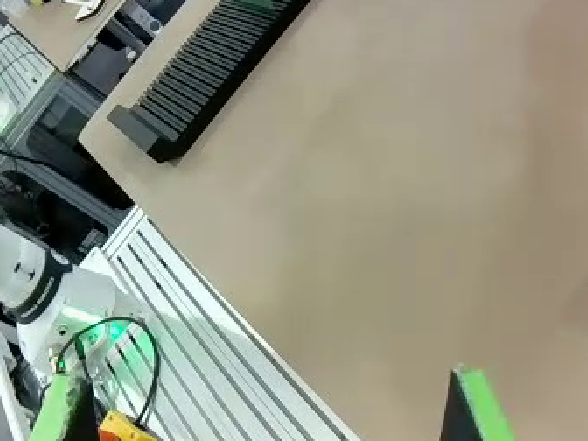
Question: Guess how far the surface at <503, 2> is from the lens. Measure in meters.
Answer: 0.640

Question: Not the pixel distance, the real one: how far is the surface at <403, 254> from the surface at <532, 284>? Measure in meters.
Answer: 0.129

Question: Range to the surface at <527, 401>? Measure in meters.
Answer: 0.435

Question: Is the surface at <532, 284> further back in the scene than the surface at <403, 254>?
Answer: no

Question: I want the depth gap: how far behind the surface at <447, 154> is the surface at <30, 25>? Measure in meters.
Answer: 1.578

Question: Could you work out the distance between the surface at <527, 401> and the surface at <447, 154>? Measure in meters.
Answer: 0.253

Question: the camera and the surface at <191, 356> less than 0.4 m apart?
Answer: no

